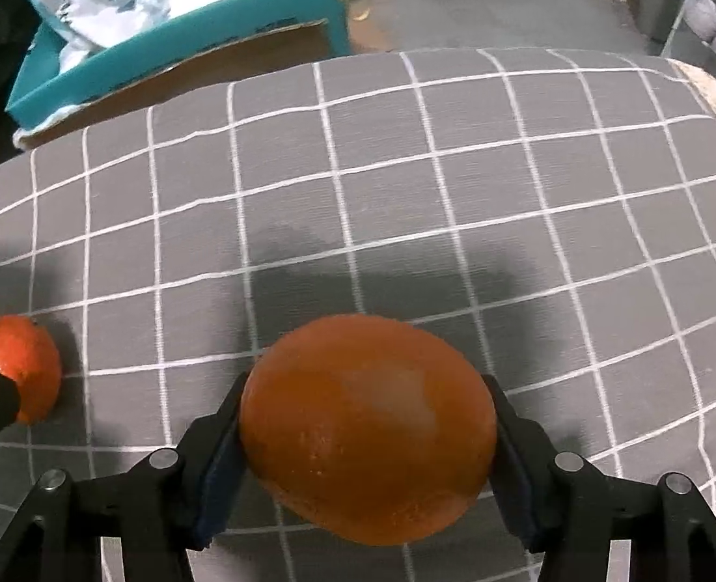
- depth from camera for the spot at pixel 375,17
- 0.813m.
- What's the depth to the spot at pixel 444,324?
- 0.141m.
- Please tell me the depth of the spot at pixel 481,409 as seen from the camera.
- 0.083m.
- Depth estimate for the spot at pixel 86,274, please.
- 0.155m.
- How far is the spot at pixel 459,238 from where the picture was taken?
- 0.150m.
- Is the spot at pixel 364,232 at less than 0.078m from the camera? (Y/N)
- N.
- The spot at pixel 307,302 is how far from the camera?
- 0.147m.
